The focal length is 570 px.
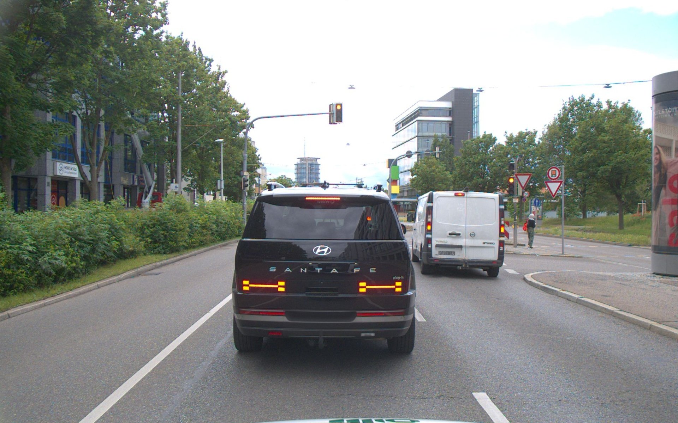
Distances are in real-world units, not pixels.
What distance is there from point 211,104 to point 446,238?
122ft

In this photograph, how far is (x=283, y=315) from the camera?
5142 mm

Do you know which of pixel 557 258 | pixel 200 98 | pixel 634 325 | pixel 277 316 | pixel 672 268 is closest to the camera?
pixel 277 316

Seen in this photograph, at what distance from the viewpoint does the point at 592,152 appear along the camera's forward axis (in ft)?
146

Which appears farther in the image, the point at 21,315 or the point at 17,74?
the point at 17,74

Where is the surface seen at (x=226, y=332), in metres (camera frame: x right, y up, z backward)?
(-1.46, -1.47, -7.05)

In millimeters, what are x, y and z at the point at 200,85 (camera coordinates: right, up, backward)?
(-12654, 10316, -50071)

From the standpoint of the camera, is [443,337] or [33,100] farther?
[33,100]

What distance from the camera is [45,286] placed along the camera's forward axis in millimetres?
11081

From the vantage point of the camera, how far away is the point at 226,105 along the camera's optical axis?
5076cm

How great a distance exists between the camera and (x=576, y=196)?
64.7m

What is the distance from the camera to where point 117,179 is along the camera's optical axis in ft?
139

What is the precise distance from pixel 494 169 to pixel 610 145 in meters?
16.8

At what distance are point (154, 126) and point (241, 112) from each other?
18452mm

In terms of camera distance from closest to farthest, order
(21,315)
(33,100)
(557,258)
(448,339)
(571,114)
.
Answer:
(448,339), (21,315), (33,100), (557,258), (571,114)

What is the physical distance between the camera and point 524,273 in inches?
586

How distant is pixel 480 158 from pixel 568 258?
42759 mm

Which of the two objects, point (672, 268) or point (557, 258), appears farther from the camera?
point (557, 258)

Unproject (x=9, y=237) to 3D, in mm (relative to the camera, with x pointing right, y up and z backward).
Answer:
(-5915, -494, -10073)

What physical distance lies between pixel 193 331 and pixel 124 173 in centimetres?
3879

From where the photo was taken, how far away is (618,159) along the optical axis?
42.9 metres

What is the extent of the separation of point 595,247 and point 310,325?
87.8 ft

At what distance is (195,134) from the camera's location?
140ft
